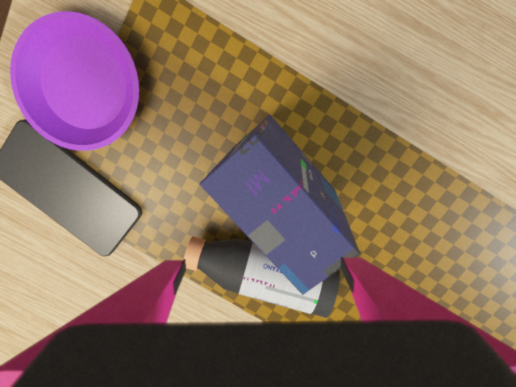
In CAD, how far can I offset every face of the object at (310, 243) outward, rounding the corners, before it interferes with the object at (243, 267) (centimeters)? 2.9
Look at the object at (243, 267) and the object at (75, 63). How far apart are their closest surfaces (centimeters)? 11.1
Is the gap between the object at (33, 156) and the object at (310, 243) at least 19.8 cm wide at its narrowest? no
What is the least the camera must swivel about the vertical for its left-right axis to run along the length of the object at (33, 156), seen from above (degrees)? 40
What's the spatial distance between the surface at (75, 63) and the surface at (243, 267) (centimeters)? 23.4
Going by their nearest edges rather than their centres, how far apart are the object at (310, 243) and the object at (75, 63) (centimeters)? 8.9
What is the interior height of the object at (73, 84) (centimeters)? 1.5
